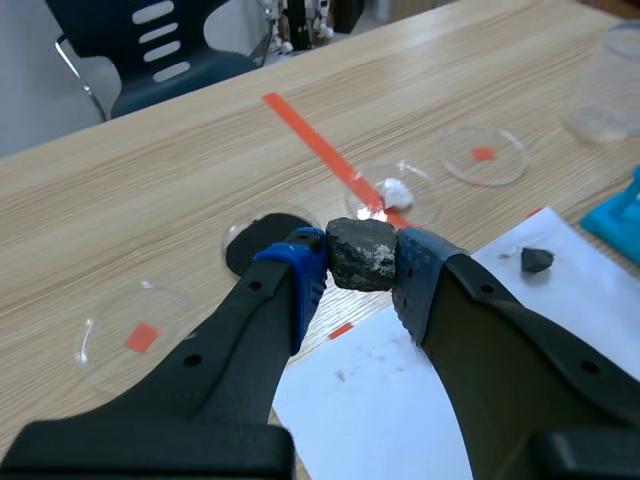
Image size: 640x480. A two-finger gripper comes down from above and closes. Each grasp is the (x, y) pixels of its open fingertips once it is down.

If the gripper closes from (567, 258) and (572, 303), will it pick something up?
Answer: No

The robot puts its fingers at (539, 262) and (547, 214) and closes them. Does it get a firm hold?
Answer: No

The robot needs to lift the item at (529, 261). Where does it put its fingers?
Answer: [[505, 250], [558, 280]]

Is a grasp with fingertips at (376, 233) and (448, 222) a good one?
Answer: No

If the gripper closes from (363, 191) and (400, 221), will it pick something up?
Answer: No

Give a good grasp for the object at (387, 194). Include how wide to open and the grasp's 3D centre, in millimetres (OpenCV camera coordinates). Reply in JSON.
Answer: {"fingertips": [[368, 201], [422, 193]], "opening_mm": 52, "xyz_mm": [67, -46, 367]}

